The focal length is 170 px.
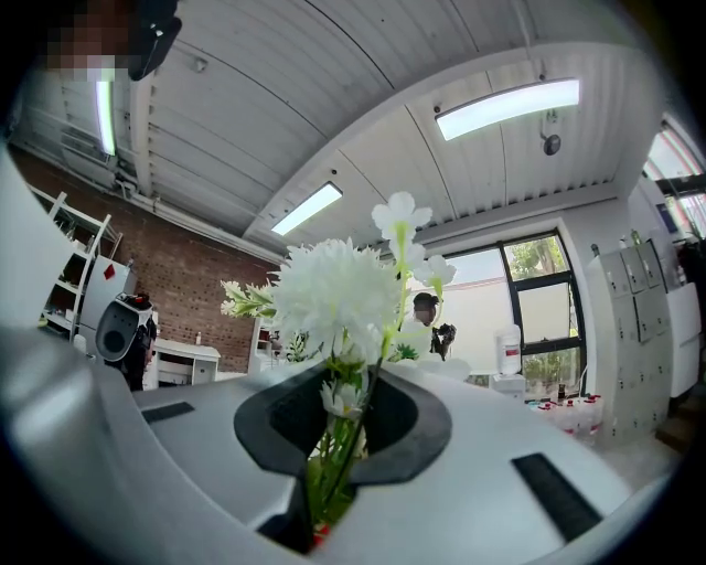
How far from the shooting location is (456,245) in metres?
2.270

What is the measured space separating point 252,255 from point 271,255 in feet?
1.635

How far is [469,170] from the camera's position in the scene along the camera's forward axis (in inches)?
55.26

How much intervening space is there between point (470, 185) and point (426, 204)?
0.603 metres

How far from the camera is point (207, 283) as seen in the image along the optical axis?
7.678 feet

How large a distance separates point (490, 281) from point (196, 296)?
14.896 ft

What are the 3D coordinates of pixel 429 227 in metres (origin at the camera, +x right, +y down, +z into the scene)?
(1.266, -0.796, 2.435)

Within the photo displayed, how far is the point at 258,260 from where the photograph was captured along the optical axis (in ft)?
10.266

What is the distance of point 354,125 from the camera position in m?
1.020

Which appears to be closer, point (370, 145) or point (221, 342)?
point (370, 145)

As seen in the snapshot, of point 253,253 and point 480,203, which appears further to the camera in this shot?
point 253,253

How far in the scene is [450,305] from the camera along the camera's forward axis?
233.4 centimetres

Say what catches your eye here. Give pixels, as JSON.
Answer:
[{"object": "white flowers", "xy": [331, 294]}]

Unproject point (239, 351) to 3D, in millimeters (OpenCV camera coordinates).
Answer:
(-1952, 1308, 2536)

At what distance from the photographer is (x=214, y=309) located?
2.358 m

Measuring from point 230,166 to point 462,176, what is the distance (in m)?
2.717

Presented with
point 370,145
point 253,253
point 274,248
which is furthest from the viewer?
point 274,248

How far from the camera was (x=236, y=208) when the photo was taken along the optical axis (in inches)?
89.14
